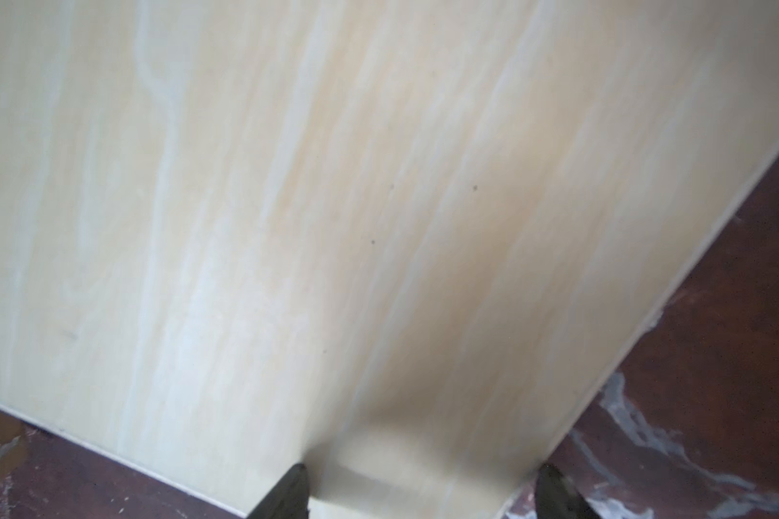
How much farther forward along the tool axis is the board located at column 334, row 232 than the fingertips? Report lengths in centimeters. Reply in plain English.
Around 1.7 centimeters forward.

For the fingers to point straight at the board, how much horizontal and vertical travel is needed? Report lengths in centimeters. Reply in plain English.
2.2 centimeters left and 6.4 centimeters up should do it.

